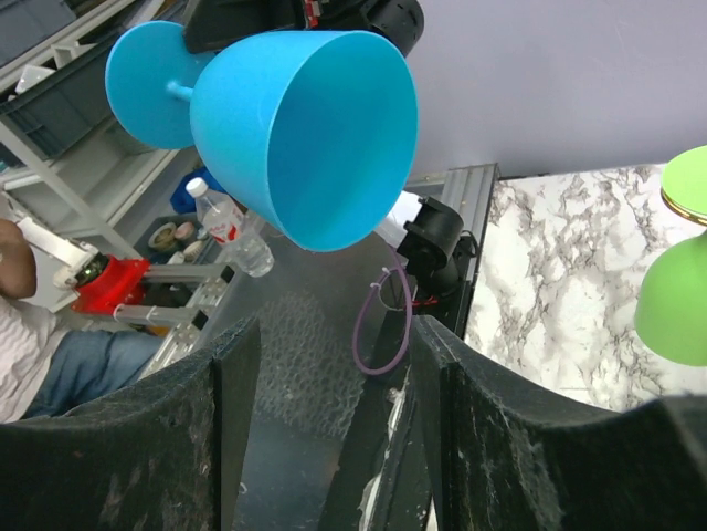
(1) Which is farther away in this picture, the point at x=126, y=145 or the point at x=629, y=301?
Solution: point at x=126, y=145
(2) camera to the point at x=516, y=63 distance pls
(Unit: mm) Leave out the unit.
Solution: 662
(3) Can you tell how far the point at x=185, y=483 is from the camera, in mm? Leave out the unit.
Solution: 79
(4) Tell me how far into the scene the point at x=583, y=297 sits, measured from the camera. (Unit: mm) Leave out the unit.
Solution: 567
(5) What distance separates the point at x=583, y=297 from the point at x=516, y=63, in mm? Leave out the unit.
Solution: 368
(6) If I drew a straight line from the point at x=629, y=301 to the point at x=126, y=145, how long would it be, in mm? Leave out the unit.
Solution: 2413
